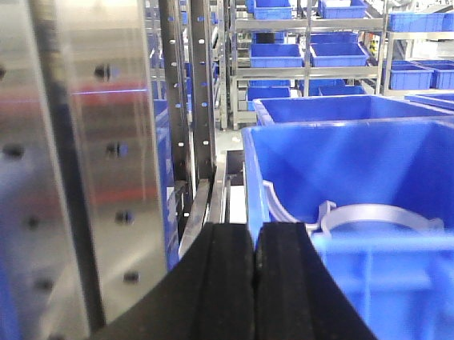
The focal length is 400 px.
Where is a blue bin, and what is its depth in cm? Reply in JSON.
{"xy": [356, 107], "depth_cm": 109.1}
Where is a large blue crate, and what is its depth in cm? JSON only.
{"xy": [431, 287], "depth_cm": 26.0}
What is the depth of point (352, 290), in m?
0.274
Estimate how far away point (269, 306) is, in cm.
7.6
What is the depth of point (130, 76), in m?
0.230
